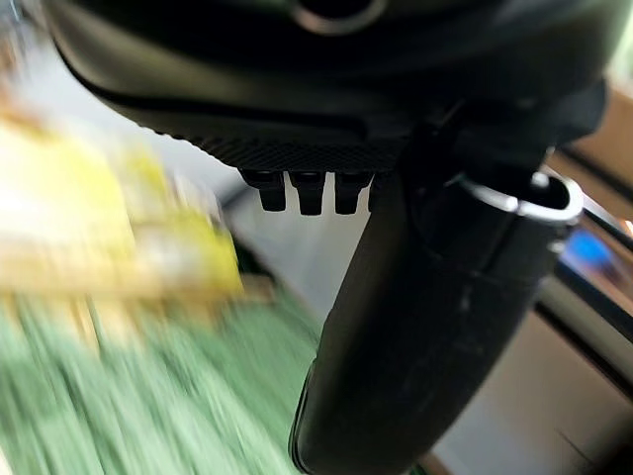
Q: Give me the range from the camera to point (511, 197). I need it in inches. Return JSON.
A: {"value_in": 2.0}
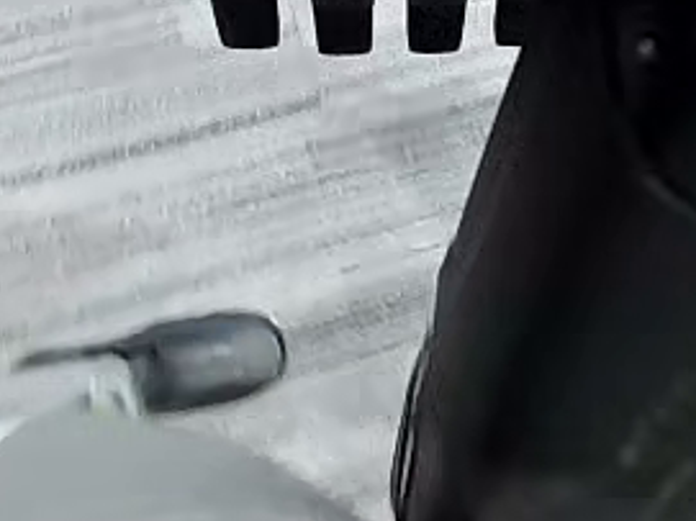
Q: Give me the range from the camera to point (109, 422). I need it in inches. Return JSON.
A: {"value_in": 4.8}
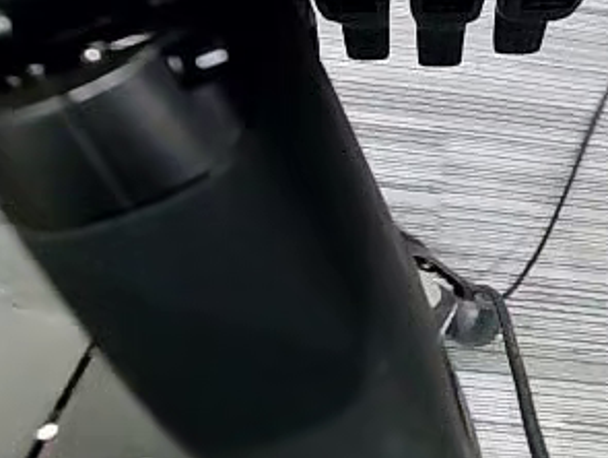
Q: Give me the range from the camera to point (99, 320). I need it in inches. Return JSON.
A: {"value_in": 2.8}
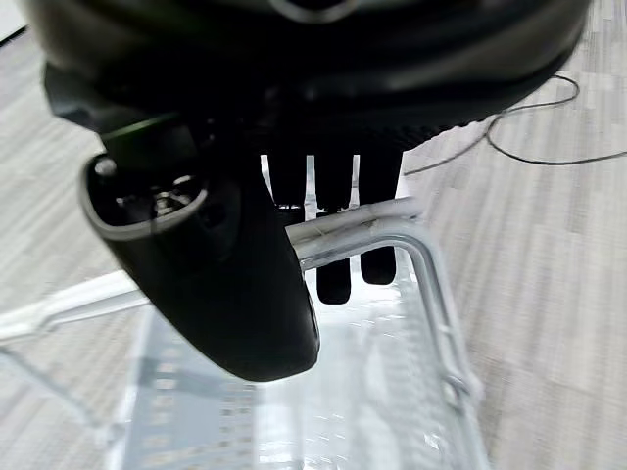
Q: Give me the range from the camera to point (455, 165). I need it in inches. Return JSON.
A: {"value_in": 32.3}
